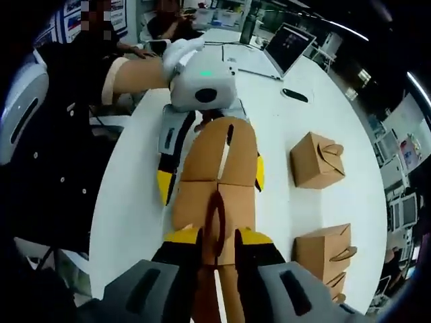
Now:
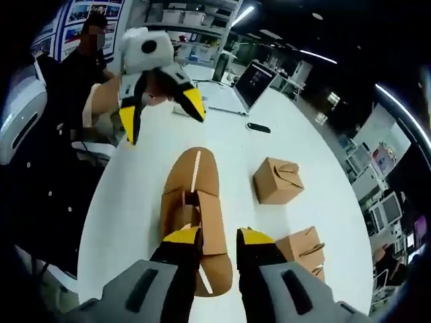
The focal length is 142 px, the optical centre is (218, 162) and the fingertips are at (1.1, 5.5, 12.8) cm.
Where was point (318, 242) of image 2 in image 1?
[349, 244]
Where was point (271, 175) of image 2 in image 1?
[314, 155]
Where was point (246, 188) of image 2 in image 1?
[282, 165]
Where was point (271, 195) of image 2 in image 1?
[310, 179]
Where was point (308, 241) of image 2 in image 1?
[341, 242]
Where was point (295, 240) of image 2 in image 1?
[329, 241]
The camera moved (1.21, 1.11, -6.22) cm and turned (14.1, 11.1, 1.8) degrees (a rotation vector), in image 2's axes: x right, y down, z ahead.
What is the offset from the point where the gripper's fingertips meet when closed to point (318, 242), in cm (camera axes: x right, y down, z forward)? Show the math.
Same point in image 1: (349, 244)
Lens distortion: too large to triangulate
Depth ~ 21.4 cm
Right of the camera ~ 21.6 cm
Down from the camera ~ 17.4 cm
Offset = (right, down, depth) - fingertips = (21.6, 17.4, 21.4) - (1.1, 5.5, 12.8) = (20.5, 11.9, 8.6) cm
Between the fingers? no
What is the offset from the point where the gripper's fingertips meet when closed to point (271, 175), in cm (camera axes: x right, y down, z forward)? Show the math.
Same point in image 1: (314, 155)
Lens distortion: too large to triangulate
Depth ~ 31.9 cm
Right of the camera ~ 12.6 cm
Down from the camera ~ 3.1 cm
Offset = (right, down, depth) - fingertips = (12.6, 3.1, 31.9) - (1.1, 5.5, 12.8) = (11.5, -2.4, 19.1) cm
Between the fingers? no
